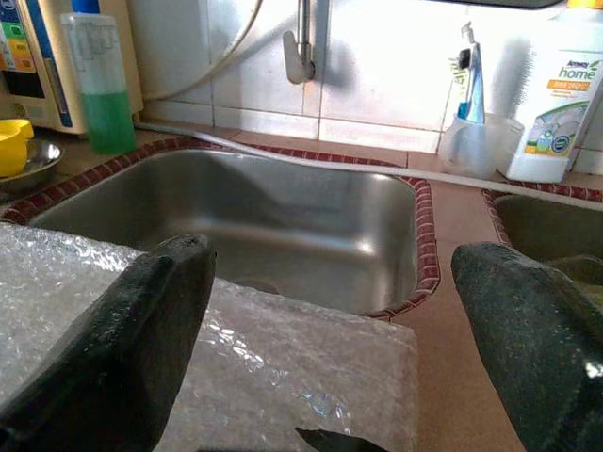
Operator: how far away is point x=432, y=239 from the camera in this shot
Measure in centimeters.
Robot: Roughly 37.5cm from the viewpoint.
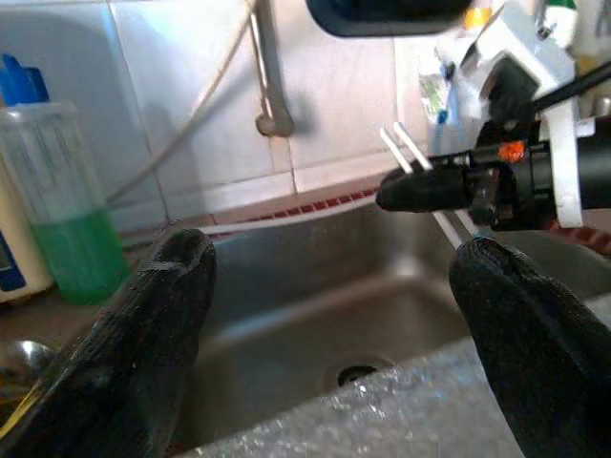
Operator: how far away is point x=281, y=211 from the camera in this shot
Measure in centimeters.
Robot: Roughly 53.6cm from the viewpoint.
